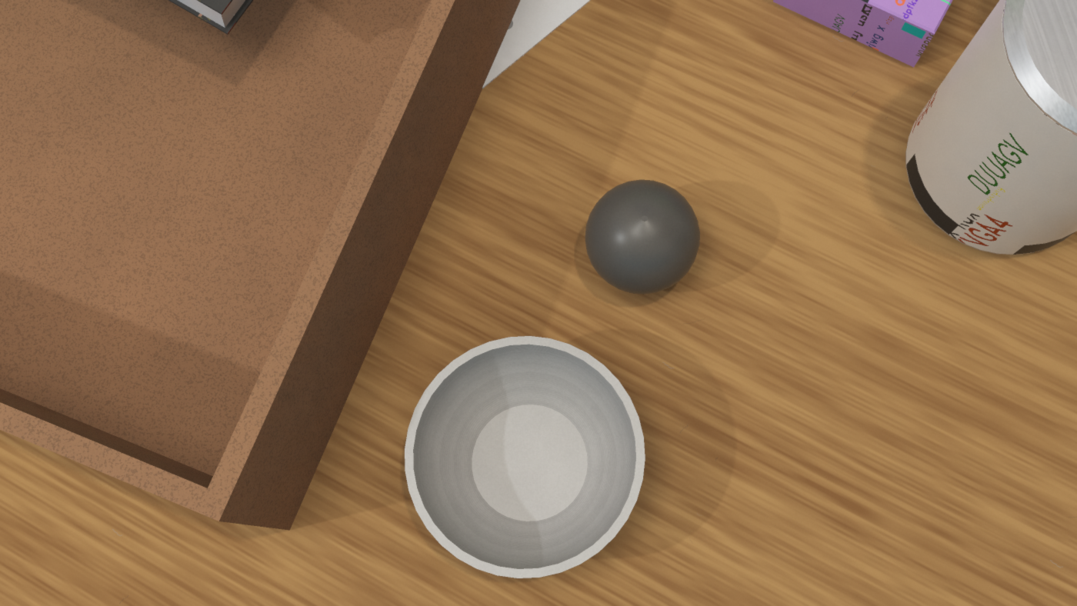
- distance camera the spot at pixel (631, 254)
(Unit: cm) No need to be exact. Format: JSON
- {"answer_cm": 37}
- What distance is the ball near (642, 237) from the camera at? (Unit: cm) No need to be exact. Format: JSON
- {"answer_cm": 37}
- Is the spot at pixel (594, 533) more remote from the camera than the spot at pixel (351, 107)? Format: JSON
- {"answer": false}
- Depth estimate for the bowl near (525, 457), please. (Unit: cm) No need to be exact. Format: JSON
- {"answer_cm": 39}
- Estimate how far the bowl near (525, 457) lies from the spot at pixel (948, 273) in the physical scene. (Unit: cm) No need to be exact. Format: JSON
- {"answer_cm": 18}
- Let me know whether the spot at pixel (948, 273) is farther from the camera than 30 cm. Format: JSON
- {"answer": true}
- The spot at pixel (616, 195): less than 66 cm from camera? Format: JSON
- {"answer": true}
